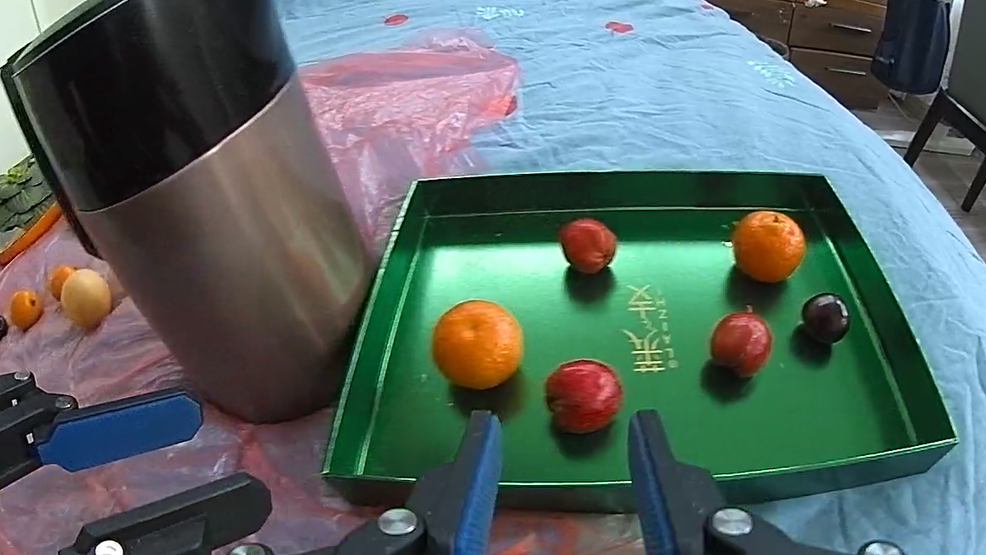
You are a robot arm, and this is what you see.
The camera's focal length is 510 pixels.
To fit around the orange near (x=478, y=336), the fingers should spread 4.5 cm.
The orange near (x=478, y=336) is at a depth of 24.1 cm.
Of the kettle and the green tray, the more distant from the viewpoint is the green tray.
